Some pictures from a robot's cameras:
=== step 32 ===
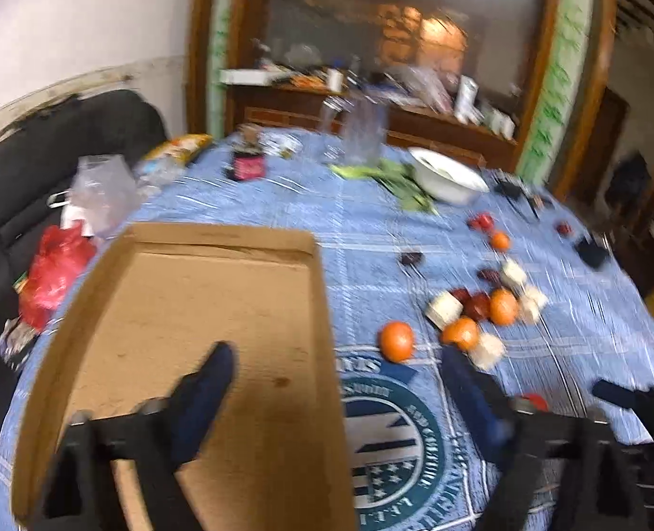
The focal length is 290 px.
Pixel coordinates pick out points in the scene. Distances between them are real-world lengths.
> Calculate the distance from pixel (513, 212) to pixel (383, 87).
82.7 cm
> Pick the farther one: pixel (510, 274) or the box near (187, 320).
Pixel (510, 274)
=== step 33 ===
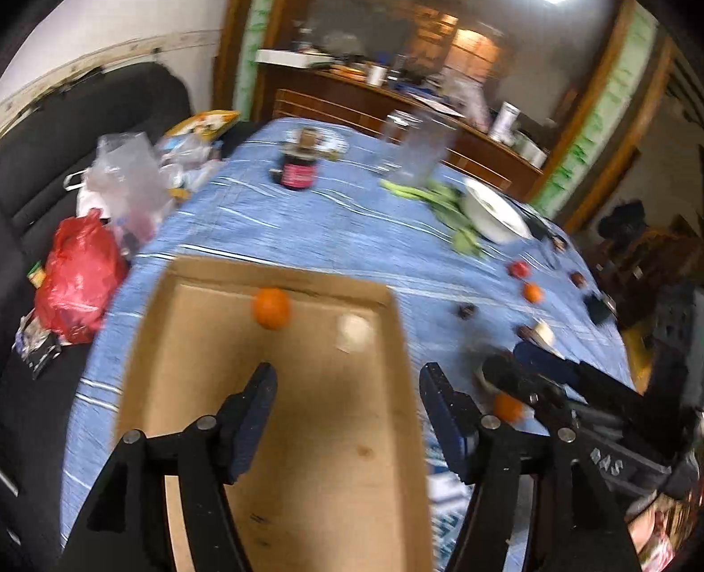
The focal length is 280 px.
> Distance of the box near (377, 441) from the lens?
19.2 cm
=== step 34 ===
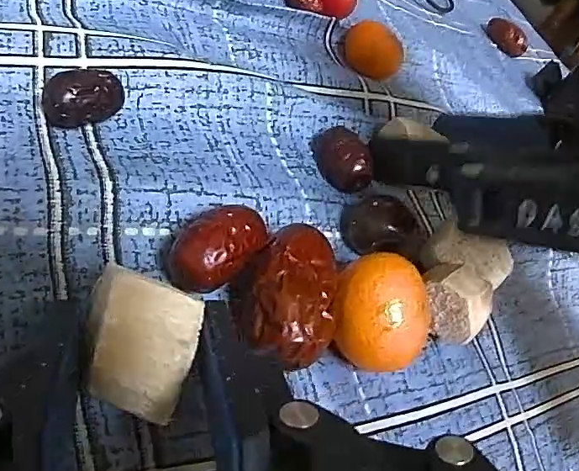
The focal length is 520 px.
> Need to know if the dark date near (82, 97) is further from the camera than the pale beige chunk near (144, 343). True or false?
True
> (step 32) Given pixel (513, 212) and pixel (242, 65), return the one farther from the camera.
Pixel (242, 65)
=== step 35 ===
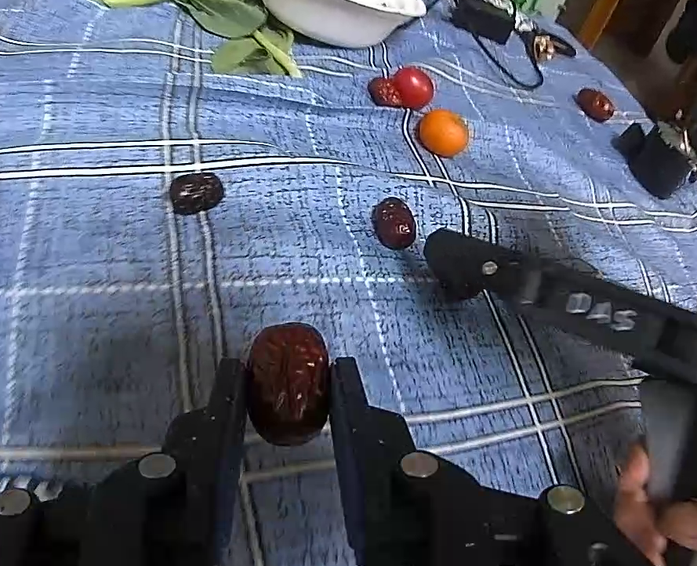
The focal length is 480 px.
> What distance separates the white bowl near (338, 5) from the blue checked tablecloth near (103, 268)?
24.3 cm
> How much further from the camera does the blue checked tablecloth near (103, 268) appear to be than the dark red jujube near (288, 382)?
7.2 cm
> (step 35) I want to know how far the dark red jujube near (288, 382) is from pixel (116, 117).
20.2 cm
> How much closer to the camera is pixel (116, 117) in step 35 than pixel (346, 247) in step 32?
10.5 cm
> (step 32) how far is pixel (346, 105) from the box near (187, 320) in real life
41.1 cm
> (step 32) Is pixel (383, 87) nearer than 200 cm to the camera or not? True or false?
True
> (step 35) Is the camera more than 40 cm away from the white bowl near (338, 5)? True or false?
False
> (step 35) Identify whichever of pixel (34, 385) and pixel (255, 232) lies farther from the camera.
Pixel (255, 232)
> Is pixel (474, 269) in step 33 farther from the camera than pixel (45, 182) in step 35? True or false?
True
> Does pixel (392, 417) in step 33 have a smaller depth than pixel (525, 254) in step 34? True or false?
True
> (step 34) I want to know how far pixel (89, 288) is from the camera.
12.7 cm
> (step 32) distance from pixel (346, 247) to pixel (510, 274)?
20.7 cm
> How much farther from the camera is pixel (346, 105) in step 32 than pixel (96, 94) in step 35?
20.4 cm
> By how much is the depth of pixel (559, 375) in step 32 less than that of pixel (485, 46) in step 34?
20.8 cm
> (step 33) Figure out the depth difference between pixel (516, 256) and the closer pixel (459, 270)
9.2 cm
